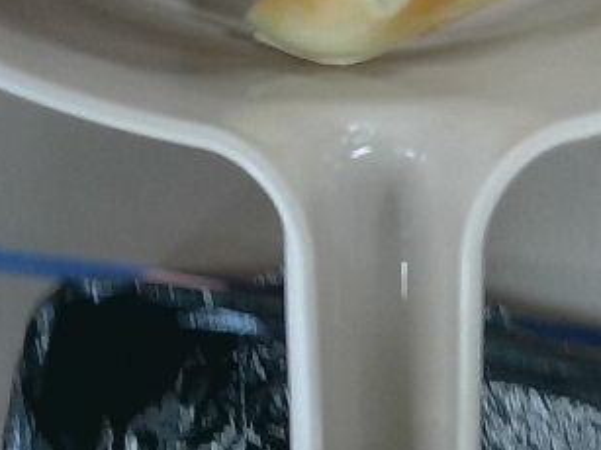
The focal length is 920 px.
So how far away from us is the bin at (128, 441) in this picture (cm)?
37.2

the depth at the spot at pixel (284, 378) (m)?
0.368

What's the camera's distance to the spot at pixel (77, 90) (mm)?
149

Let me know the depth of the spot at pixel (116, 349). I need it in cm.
37.0

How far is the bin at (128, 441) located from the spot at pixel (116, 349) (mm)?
39

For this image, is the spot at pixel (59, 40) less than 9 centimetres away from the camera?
no

